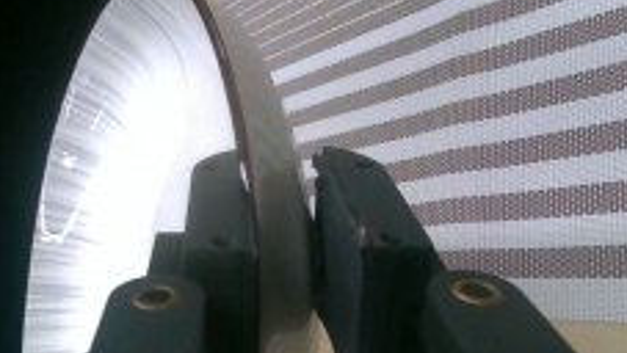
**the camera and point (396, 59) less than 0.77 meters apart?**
yes

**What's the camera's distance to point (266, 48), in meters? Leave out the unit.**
0.409

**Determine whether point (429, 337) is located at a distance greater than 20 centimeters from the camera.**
no

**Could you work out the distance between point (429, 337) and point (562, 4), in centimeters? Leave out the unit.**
22.9

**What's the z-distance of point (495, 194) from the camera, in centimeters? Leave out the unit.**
26.2

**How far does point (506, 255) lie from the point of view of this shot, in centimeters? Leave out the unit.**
25.3

